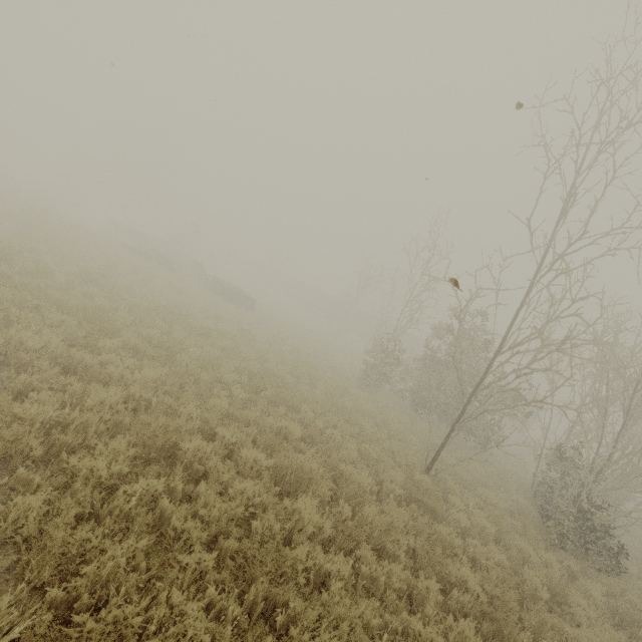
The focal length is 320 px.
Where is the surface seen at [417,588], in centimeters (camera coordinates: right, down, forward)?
(166, 457, 549)

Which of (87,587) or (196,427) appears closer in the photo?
(87,587)

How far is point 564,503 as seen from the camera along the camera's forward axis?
415 inches

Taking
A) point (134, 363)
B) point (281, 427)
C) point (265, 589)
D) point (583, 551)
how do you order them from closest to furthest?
point (265, 589) < point (134, 363) < point (281, 427) < point (583, 551)

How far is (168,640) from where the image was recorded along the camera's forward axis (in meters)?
2.97

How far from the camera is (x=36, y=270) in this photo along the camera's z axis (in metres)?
10.1

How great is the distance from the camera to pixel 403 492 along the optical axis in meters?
8.16

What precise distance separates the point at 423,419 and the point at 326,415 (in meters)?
9.51

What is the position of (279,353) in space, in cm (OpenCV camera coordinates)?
(-217, 170, 1673)

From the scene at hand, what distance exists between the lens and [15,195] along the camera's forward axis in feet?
87.2

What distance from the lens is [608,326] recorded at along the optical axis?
13266 millimetres

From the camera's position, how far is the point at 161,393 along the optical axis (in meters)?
7.50

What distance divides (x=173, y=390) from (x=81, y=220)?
3132 cm

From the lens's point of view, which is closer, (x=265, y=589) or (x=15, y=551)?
(x=15, y=551)

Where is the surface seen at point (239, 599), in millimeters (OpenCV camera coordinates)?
(-1030, 3506, 4043)

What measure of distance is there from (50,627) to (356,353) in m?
34.0

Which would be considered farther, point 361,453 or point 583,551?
point 583,551

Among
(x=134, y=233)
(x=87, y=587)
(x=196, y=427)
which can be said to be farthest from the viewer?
(x=134, y=233)

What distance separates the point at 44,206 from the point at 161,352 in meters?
26.9
